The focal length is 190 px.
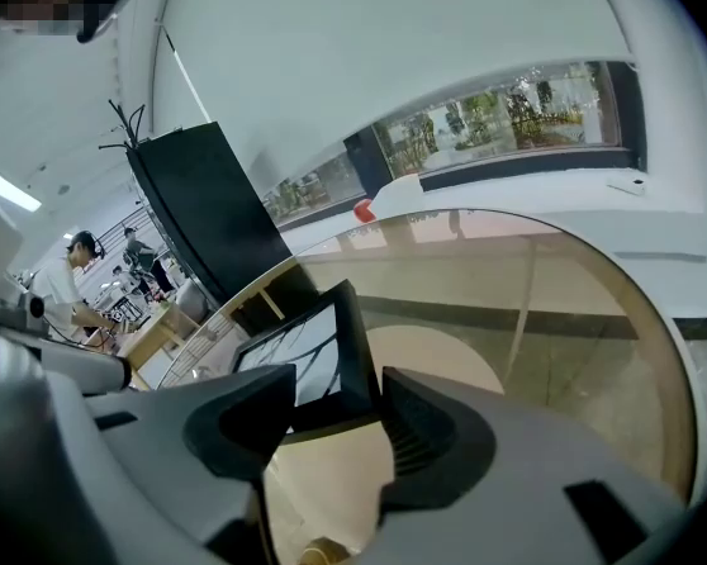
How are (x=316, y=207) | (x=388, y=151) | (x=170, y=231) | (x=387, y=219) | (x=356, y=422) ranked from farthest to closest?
(x=316, y=207) > (x=388, y=151) > (x=170, y=231) > (x=387, y=219) > (x=356, y=422)

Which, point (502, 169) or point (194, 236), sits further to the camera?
point (194, 236)

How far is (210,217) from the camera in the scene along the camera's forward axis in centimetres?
59.4

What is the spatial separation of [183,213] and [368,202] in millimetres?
663

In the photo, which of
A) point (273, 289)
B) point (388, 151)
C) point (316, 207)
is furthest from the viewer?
point (316, 207)

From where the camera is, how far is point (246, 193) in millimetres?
697

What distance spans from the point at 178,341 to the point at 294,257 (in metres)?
1.008

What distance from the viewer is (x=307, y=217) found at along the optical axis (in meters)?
1.107

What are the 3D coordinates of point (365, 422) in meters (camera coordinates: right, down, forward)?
(0.006, 0.066, 0.079)

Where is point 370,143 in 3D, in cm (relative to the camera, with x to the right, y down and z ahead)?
(7.2, -52.8, 63.5)

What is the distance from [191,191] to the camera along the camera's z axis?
527mm

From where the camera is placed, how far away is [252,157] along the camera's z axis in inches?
33.84

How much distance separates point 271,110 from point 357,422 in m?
1.026

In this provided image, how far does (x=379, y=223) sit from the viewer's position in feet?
1.284

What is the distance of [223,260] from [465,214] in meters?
0.777

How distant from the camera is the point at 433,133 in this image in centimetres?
57.1

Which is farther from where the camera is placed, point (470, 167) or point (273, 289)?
point (470, 167)

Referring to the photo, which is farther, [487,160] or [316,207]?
[316,207]

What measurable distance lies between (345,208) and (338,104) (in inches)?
18.66

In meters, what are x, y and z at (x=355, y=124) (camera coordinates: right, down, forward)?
(0.014, -0.519, 0.523)

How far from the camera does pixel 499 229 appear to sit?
0.234 metres

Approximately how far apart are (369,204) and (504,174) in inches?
17.82

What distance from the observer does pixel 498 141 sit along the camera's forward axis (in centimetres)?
47.2
